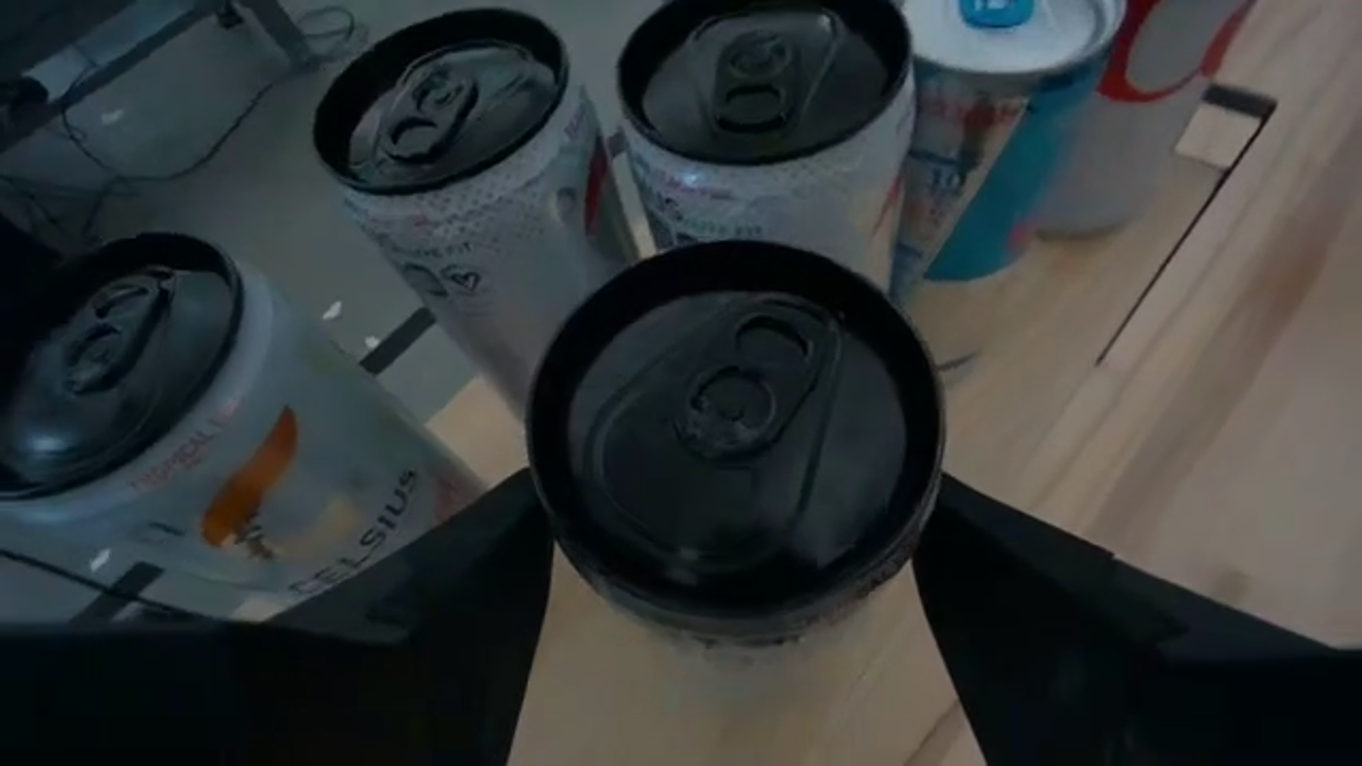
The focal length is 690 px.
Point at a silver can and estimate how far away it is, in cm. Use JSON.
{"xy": [216, 454], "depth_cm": 11.4}
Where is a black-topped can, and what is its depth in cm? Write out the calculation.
Pixel: (735, 405)
Edges: (537, 386), (933, 494)
Apparent size = sqrt((933 - 537)^2 + (494 - 386)^2) = 410 px
True size ≈ 5.2 cm
Distance from the camera = focal length * true size / apparent size = 690 * 5.2 / 410 = 8.8 cm
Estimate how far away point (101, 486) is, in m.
0.106
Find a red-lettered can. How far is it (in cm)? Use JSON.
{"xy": [1175, 35], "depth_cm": 19.7}
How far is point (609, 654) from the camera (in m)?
0.231
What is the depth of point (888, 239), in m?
0.149
